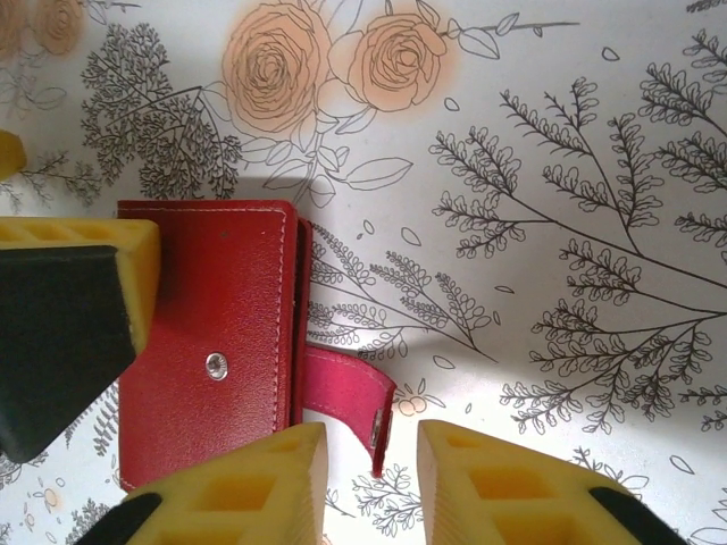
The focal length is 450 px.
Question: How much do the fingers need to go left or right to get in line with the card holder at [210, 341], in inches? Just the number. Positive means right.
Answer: -2.0

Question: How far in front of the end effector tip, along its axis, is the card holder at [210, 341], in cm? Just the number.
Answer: 4.8

